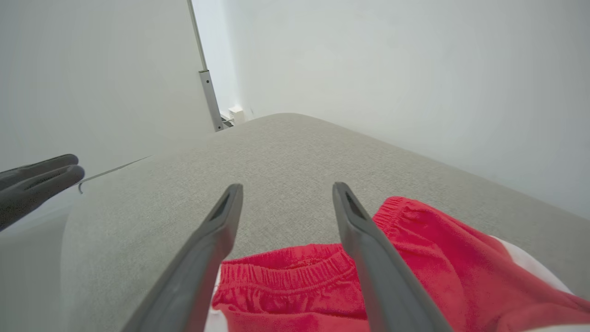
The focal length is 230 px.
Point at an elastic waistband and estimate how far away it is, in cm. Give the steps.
Pixel: (292, 269)
Edge pixels: (283, 249), (289, 291)
Span in pixels = √((289 - 283)² + (291 - 249)²) = 42 px
Real span ≈ 3.5 cm
Depth = focal length × real span / span in pixels = 230 × 3.5 / 42 = 19.2 cm
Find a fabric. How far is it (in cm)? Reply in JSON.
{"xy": [286, 153], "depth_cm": 37.6}
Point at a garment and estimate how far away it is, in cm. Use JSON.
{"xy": [289, 288], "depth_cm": 16.5}
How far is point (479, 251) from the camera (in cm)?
17.3
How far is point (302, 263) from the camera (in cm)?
18.1
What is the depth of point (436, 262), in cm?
18.2
